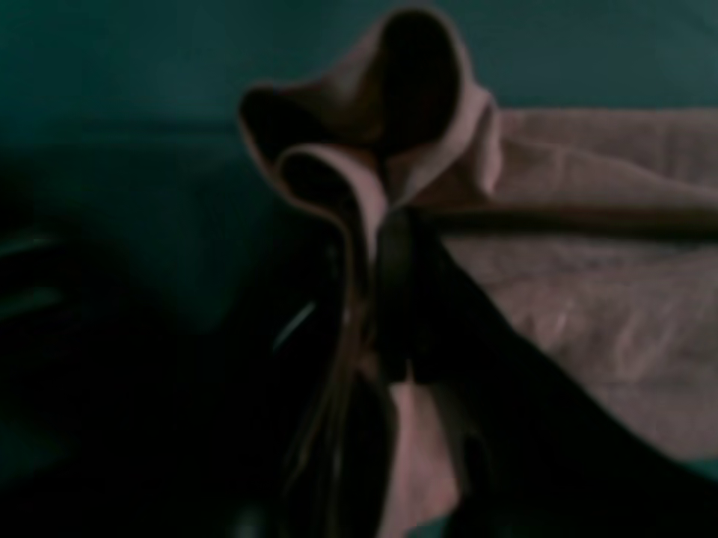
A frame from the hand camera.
From the spot at pixel 63,66, how far is the spot at pixel 594,140 in inches? A rough figure will do. Just the number.
6
Need the farther of the spot at pixel 210,73 and the spot at pixel 600,111 from the camera.
spot at pixel 600,111
Which lies at the greater depth: the spot at pixel 715,175 or the spot at pixel 538,36?
spot at pixel 715,175
How do the spot at pixel 650,194 and the spot at pixel 63,66 compare, which is closer to the camera?
spot at pixel 63,66
